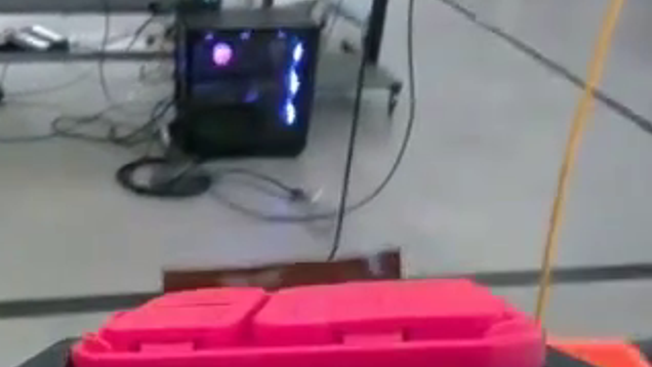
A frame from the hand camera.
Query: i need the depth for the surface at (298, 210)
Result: It's roughly 209.4 centimetres from the lens.
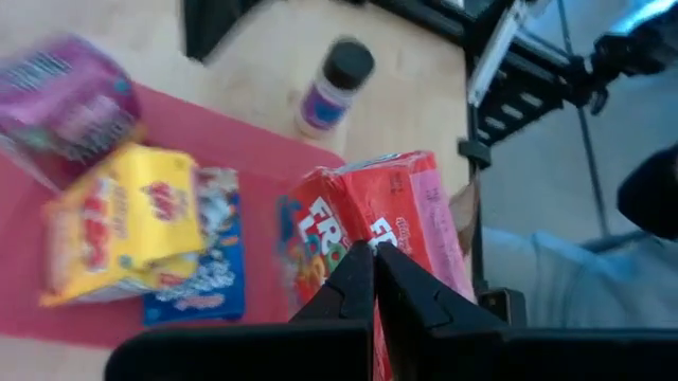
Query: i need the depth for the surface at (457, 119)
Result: It's roughly 50.2 centimetres from the lens.
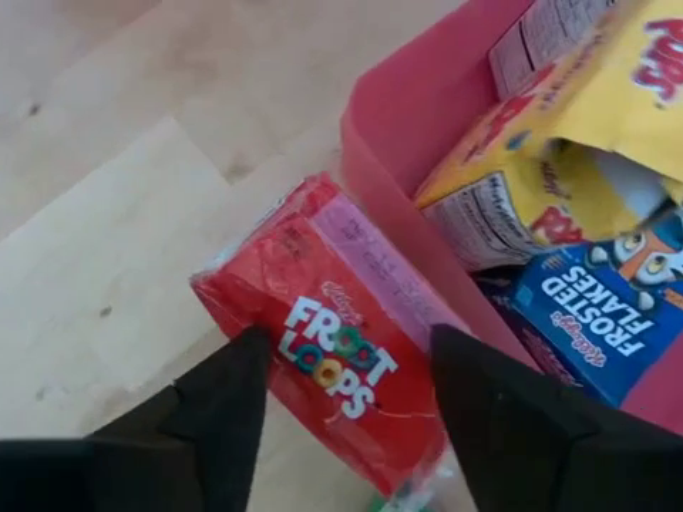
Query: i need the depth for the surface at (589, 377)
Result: It's roughly 19.8 centimetres from the lens.
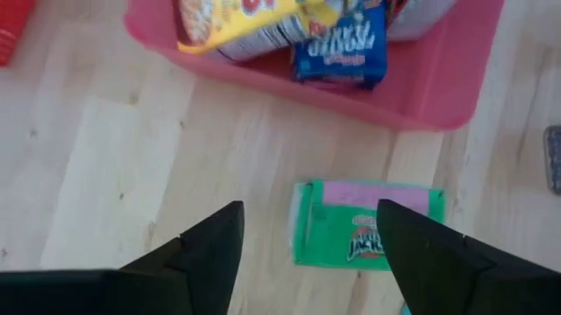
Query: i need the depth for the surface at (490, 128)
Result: It's roughly 25.8 centimetres from the lens.
